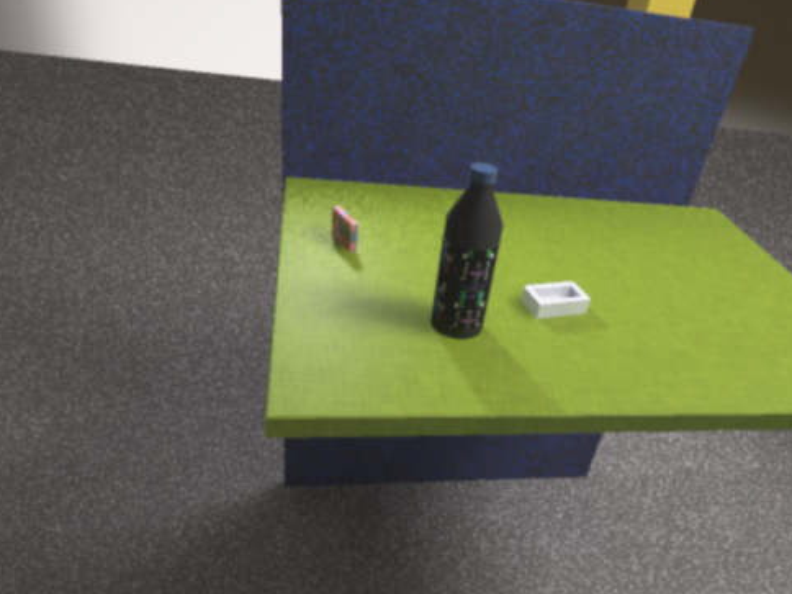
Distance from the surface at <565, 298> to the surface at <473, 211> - 22.4 cm
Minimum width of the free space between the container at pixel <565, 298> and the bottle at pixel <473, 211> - 8.1 cm
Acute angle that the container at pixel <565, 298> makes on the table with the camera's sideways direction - 18 deg
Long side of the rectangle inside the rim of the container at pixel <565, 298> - 6.4 cm
